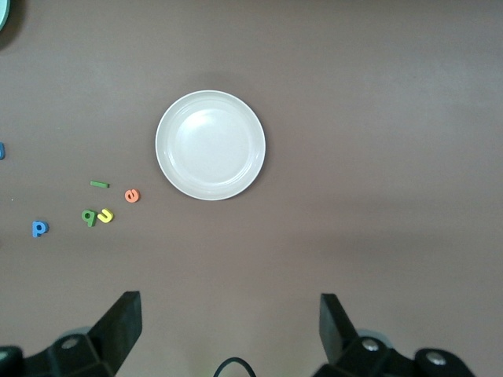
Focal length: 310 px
Set the gripper width for the beige plate: how wide is it? Use millimetres. Reply in plain English.
Answer: The real width of the beige plate is roughly 200 mm.
